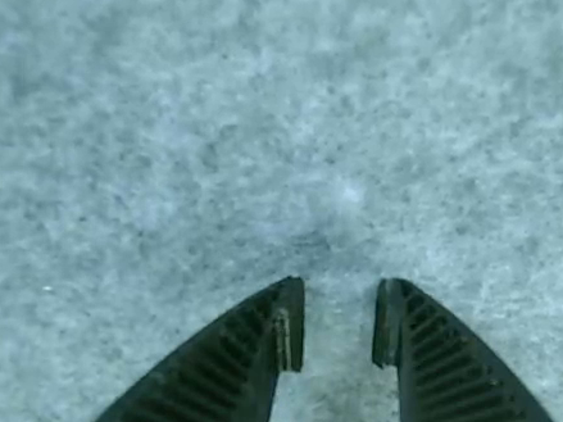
estimated depth of the surface at x=172, y=86:
0.11 m.
the surface at x=403, y=255 distance from lens:
0.12 m.
depth to the surface at x=26, y=49:
0.11 m.
line length the surface at x=8, y=42 to the surface at x=367, y=80:
0.06 m.
depth of the surface at x=367, y=80:
0.10 m.
depth reading for the surface at x=404, y=144:
0.11 m.
lens-to-surface at x=8, y=42 distance:
0.11 m.
